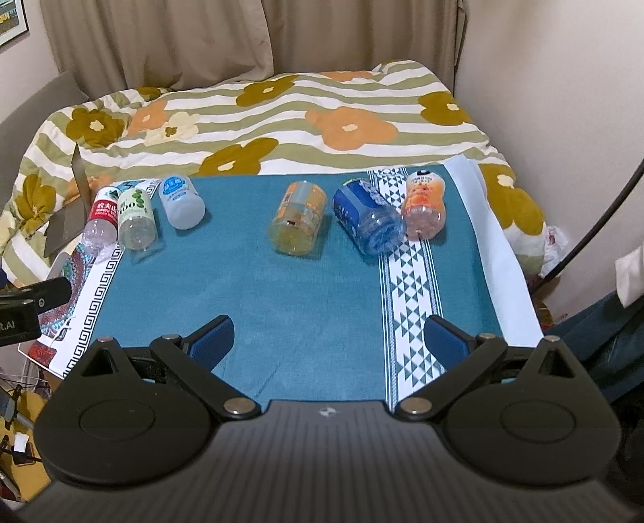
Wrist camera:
How far back from the lens is the spot at x=210, y=119 (mm)?
=> 1018
Which of these two is further from the camera: the spot at x=385, y=24, the spot at x=108, y=143?
=> spot at x=385, y=24
How far is the spot at x=98, y=129 from me, looking through this camera (mm)?
=> 984
Which is farther from the spot the photo was taken from, the spot at x=354, y=189 or the spot at x=475, y=149?
=> spot at x=475, y=149
camera to the spot at x=290, y=216 distance pls
(in mm)
=> 341
Using depth, how far is the spot at x=210, y=119 from the spot at x=290, y=216 (mm)?
=> 908
